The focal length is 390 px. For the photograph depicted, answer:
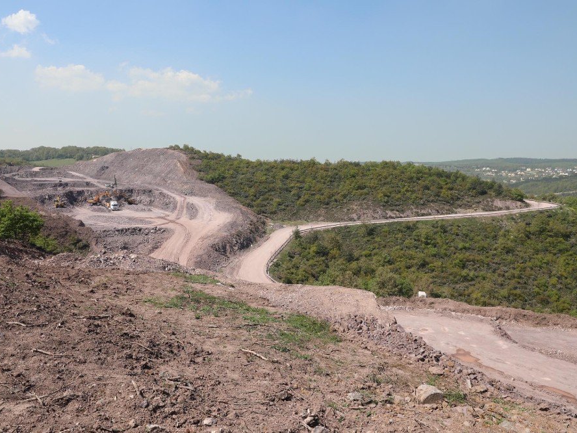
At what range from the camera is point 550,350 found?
16614 millimetres

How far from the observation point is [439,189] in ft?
167

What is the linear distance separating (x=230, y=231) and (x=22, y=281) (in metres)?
26.3

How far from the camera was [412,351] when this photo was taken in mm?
12552

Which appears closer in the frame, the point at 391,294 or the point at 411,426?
the point at 411,426

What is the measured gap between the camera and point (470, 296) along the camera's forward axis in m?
27.7

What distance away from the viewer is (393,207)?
4693cm

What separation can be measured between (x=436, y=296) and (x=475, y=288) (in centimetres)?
365

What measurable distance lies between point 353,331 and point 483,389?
4.31 metres

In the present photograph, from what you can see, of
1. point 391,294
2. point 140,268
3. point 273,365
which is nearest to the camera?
point 273,365

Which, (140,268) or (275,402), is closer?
(275,402)

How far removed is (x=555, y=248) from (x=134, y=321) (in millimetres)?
36376

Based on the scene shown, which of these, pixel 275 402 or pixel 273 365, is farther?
pixel 273 365

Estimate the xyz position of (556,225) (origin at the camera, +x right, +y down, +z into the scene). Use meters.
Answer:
(25.26, 0.83, 38.12)

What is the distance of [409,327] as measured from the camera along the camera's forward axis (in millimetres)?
17822

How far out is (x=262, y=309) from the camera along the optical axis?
1495 centimetres

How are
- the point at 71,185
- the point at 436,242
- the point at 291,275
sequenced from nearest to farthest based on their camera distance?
1. the point at 291,275
2. the point at 436,242
3. the point at 71,185

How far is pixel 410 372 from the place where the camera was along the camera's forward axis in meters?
11.2

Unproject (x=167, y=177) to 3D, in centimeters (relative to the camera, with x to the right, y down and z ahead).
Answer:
(-1900, -609, 6128)

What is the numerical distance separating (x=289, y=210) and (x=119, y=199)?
75.5 ft

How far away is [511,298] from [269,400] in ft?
83.7

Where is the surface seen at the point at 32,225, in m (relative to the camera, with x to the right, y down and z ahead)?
(-17.05, 0.62, 25.56)

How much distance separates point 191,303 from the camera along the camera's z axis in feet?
46.0
